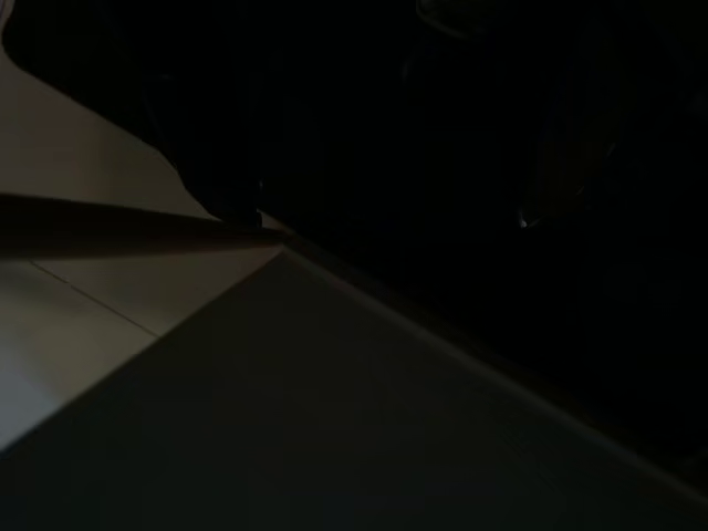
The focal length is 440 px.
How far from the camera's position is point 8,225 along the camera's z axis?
116 millimetres

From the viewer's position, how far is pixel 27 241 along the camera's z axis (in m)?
0.121

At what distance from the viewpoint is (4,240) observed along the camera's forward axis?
0.380ft
